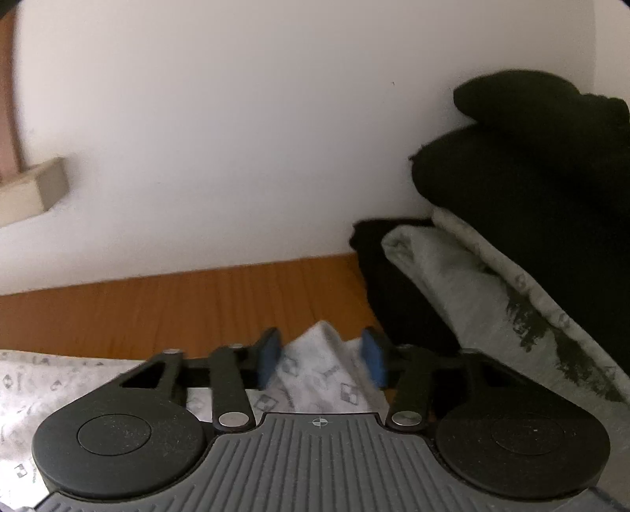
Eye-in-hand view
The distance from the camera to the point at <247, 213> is 20.8 cm.
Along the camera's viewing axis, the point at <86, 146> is 14.2 cm out.
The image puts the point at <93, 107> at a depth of 13.0 cm.
